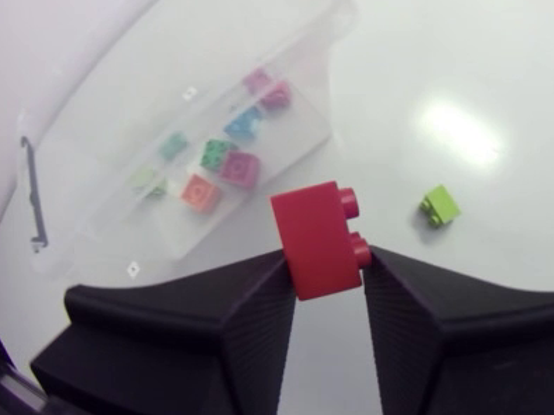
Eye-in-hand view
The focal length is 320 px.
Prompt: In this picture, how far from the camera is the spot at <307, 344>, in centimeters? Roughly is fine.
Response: 28

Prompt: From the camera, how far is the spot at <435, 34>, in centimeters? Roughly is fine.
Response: 31

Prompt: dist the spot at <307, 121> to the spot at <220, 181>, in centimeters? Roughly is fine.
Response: 9

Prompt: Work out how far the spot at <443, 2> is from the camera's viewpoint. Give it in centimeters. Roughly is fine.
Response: 32

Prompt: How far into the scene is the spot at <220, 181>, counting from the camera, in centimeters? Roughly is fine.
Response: 27

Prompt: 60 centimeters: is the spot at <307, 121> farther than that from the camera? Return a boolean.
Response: false

